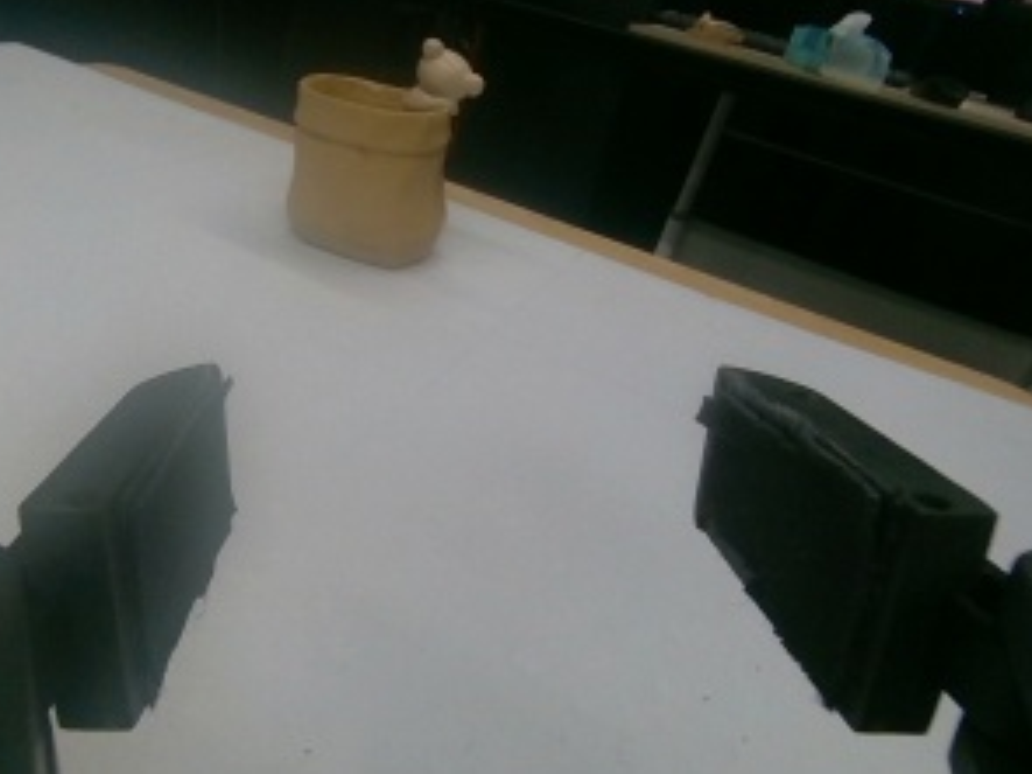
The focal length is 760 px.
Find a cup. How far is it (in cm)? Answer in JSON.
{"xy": [369, 166], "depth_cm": 36.6}
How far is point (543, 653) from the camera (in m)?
0.205
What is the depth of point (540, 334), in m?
0.366
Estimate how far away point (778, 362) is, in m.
0.397
